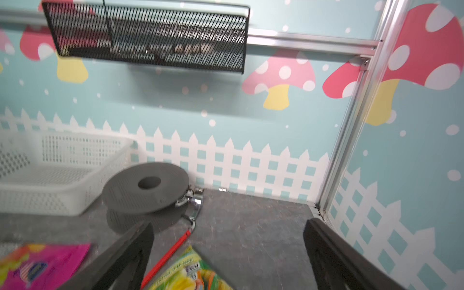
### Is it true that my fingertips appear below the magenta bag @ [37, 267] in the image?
No.

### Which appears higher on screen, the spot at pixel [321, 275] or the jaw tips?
The jaw tips are higher in the picture.

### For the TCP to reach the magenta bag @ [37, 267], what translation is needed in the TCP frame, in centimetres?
That's 32.2 centimeters to the left, 21.2 centimeters down and 9.0 centimeters forward.

